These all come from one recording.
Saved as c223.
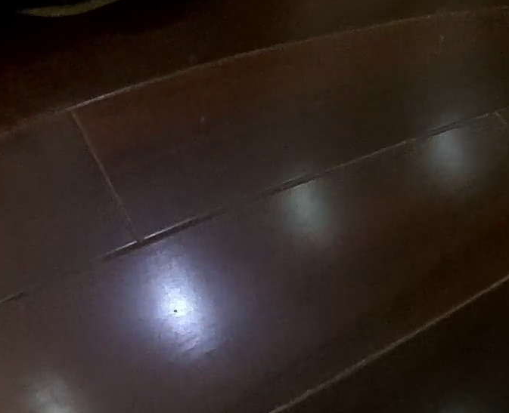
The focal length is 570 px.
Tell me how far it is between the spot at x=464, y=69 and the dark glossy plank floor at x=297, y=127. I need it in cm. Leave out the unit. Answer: 18.1
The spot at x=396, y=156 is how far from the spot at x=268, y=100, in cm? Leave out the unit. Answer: 9.6
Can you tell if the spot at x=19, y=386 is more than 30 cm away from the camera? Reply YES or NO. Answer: NO
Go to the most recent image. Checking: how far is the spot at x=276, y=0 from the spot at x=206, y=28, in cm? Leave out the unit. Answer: 7.6
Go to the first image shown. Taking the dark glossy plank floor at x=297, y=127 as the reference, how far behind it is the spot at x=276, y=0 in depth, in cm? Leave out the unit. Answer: 8.4
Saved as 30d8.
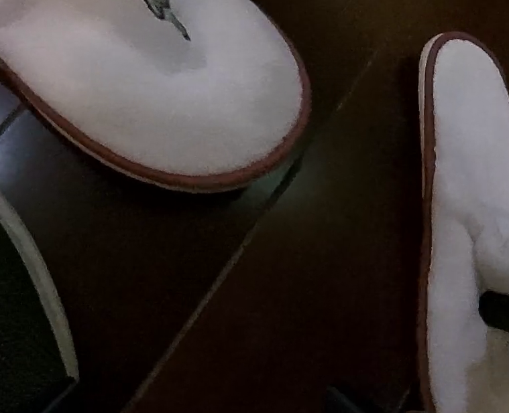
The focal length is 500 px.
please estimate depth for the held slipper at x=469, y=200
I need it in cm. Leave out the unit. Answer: 25.1
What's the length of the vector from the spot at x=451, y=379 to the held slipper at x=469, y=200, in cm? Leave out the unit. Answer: 9.3
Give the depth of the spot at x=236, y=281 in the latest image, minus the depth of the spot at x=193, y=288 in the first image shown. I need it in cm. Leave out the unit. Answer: -9.7
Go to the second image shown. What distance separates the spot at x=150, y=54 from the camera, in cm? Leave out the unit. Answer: 18.4
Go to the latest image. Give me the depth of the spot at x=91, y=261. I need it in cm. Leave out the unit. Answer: 19.0
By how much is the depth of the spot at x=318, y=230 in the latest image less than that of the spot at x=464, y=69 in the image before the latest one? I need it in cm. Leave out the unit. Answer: 22.7
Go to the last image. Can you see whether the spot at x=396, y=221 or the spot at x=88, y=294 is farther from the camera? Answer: spot at x=396, y=221
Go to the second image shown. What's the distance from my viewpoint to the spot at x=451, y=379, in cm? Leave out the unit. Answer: 22.6
